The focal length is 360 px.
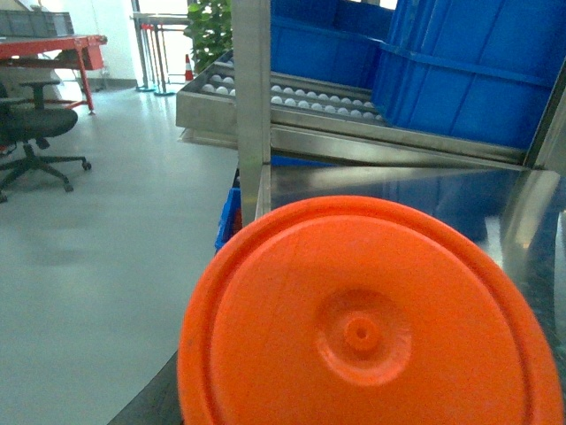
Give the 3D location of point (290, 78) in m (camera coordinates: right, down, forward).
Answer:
(0.005, -0.453, 1.128)

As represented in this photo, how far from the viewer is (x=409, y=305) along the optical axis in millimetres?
73

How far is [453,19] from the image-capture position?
70.2cm

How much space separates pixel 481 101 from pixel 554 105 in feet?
0.437

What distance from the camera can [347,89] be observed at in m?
1.156

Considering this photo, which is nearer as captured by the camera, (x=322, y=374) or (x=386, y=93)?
(x=322, y=374)

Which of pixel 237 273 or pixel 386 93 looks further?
pixel 386 93

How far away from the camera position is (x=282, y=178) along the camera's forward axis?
2.234ft

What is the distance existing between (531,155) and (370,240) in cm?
86.5

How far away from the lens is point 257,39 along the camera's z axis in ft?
1.995

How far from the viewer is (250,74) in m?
0.641

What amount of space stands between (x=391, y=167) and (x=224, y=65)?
666 millimetres

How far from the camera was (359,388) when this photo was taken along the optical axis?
0.224 ft

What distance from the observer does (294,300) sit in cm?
7.4

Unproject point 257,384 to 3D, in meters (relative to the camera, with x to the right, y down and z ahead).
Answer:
(-0.006, 0.032, 0.069)

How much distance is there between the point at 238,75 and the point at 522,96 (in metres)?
0.613

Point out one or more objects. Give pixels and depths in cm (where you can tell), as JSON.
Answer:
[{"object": "office chair", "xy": [35, 134]}, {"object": "capacitor", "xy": [363, 328], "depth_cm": 7.2}]

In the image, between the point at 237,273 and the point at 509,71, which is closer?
the point at 237,273
